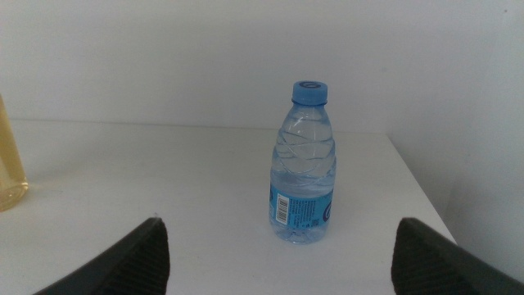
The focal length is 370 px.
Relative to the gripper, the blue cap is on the right.
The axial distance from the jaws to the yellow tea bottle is 0.29 m.
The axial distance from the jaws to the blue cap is 0.22 m.
